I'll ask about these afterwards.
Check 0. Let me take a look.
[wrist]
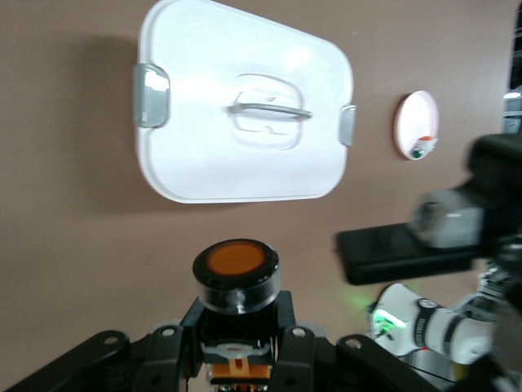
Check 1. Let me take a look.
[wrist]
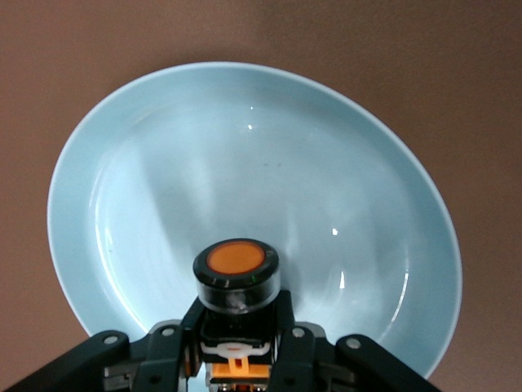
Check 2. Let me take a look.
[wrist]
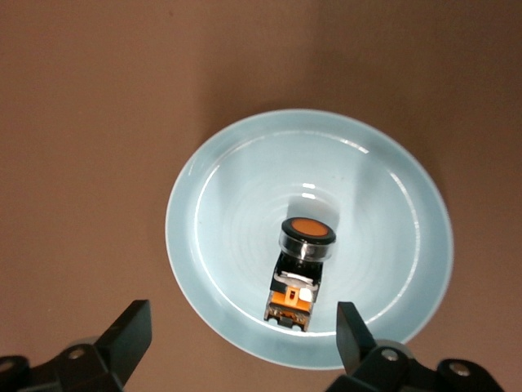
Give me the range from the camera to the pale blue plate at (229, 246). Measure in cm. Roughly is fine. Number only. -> 23
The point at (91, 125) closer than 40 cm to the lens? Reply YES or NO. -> YES
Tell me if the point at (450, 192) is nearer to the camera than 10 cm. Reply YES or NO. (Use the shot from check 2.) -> NO
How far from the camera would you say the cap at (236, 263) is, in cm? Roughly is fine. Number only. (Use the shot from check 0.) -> 13
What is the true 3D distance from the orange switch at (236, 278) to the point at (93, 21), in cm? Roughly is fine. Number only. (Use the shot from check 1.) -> 12
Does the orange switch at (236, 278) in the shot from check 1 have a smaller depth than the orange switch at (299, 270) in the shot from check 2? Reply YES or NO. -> YES
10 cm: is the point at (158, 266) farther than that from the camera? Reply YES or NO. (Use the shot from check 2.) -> YES
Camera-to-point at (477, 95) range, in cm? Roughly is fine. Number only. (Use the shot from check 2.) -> 17
